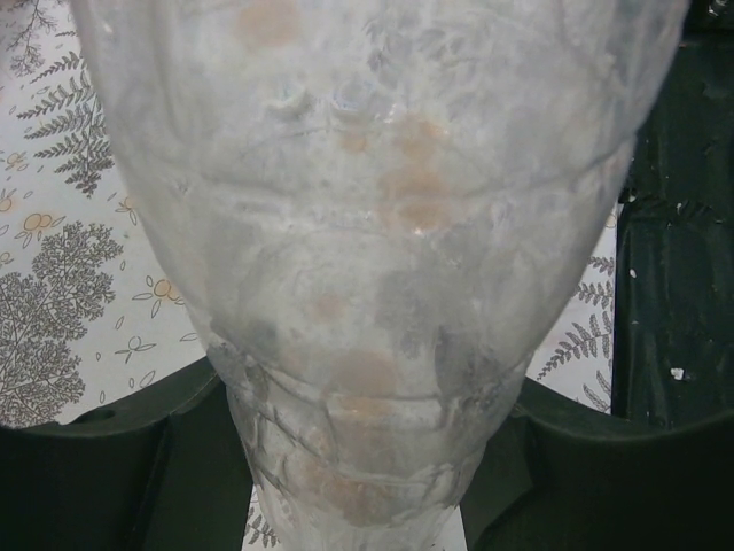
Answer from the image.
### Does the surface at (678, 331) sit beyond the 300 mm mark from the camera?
No

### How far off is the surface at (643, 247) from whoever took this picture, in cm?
Around 23.7 cm

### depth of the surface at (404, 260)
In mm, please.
Around 67 mm

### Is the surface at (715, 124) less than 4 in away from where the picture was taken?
No

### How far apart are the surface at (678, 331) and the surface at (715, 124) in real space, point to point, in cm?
Around 13.3 cm

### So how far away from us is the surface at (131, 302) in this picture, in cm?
Around 23.9 cm

